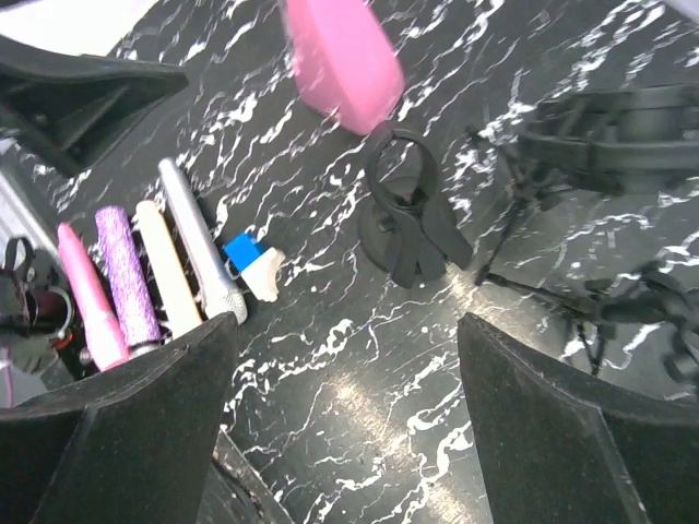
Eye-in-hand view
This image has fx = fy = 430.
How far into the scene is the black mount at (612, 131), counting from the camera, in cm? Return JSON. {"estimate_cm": 17.4}
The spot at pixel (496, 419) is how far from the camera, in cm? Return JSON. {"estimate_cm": 10.9}
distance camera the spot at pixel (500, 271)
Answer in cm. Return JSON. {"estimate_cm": 46.6}
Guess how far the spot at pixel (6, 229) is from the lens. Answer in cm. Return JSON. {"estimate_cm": 62.2}
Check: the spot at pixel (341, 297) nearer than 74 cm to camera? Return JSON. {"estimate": true}
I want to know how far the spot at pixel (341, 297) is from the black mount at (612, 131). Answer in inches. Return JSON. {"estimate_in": 14.1}
